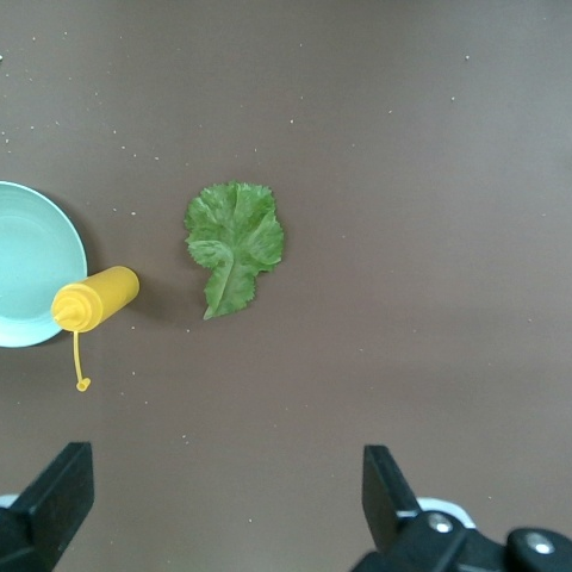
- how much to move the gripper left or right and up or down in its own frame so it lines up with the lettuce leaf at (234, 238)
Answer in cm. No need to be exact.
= left 2; up 7
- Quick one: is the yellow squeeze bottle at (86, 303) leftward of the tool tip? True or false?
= True.
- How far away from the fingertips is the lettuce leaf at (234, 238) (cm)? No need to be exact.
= 40
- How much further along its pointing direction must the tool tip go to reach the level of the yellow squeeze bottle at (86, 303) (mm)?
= 261
